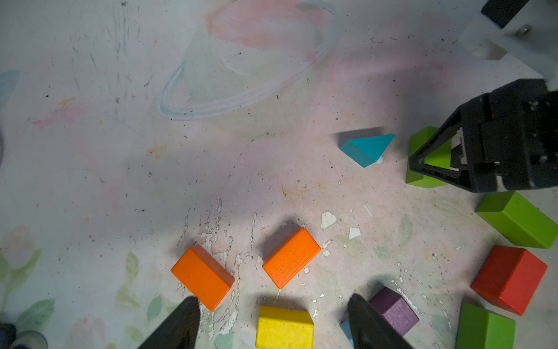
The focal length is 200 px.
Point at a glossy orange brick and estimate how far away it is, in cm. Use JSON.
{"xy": [196, 269], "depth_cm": 20.3}
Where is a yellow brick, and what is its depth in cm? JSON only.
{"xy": [285, 327], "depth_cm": 19.7}
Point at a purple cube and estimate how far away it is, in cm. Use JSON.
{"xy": [388, 303], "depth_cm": 20.6}
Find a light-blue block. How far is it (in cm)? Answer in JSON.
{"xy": [365, 150], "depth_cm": 22.0}
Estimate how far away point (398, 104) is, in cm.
25.8
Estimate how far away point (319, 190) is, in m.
0.243
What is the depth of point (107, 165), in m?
0.244
